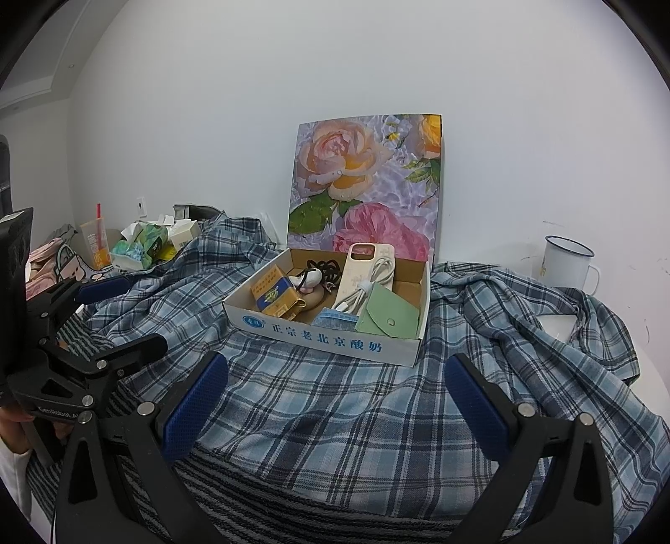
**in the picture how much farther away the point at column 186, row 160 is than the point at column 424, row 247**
Just about 25.9 centimetres.

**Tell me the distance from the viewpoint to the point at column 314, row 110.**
About 48.2 centimetres from the camera.

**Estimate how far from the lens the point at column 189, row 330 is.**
31.0 centimetres.

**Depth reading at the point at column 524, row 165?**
Close to 36.7 centimetres.

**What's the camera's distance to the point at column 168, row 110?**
Maybe 62.0 centimetres.

